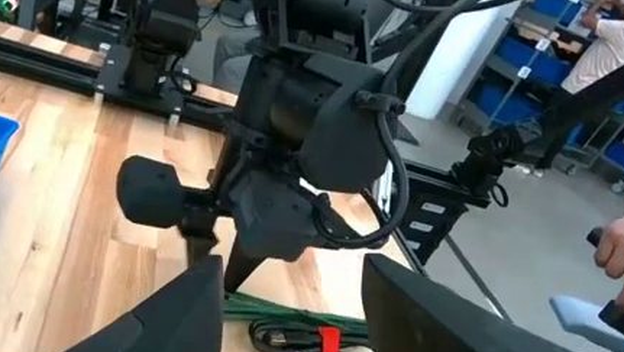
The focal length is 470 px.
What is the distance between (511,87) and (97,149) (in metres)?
4.888

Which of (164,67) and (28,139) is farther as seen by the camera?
(164,67)

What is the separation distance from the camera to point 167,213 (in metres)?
0.329

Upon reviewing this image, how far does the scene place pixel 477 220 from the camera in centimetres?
343.6

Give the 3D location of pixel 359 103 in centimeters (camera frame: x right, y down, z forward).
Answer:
(2.6, -4.0, 26.9)

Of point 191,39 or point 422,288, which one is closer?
point 422,288

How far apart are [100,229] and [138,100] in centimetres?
27.5

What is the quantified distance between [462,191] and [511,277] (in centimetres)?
225.3

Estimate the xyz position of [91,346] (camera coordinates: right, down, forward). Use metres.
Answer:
(-0.030, 0.023, 0.060)

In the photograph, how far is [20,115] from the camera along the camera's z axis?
51.5cm

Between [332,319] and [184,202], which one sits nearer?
[184,202]

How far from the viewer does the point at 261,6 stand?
31.9 cm

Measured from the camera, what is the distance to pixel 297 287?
1.540 feet

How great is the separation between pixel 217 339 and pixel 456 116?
529.7 centimetres

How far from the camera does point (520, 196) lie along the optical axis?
439.2cm

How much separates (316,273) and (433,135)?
4059 millimetres

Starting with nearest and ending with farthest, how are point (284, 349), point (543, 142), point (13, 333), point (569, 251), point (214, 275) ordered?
point (214, 275) → point (13, 333) → point (284, 349) → point (543, 142) → point (569, 251)

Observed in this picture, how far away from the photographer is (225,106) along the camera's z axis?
2.481 ft

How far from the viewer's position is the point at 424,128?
4485mm

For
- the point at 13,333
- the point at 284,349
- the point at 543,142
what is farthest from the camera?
the point at 543,142

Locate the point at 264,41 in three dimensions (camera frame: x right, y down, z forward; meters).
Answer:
(-0.032, -0.088, 0.308)

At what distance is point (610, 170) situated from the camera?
17.253 ft

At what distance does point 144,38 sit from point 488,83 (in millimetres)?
4865
